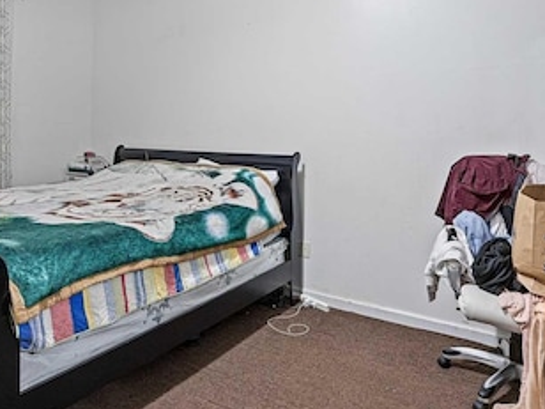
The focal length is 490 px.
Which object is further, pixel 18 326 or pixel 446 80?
pixel 446 80

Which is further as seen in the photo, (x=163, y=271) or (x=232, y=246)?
(x=232, y=246)

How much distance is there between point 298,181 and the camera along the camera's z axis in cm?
340

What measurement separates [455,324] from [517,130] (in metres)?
1.16

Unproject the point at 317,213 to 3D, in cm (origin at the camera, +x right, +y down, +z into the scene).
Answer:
(30, 5, 338)

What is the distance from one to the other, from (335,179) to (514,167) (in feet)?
3.62

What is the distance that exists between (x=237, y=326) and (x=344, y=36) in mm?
1965

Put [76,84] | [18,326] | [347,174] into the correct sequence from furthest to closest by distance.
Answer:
[76,84], [347,174], [18,326]

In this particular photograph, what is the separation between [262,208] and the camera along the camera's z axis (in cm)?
301

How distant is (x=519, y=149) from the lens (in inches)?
105

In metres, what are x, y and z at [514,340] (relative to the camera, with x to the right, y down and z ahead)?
(1.08, 0.60, 2.32)

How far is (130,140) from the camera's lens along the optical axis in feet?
14.1

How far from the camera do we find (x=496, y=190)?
254 centimetres

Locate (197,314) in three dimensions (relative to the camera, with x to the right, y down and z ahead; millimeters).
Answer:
(-377, 528, 2482)

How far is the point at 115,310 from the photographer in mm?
1994

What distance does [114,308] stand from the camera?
1.99m

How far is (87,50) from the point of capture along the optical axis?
4.39 metres

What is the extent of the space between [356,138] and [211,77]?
1294mm

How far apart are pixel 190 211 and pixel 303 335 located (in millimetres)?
1028

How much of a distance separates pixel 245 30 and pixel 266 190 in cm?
127

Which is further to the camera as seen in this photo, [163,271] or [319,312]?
[319,312]

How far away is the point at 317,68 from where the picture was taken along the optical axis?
128 inches

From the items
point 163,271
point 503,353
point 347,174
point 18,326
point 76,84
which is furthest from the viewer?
point 76,84
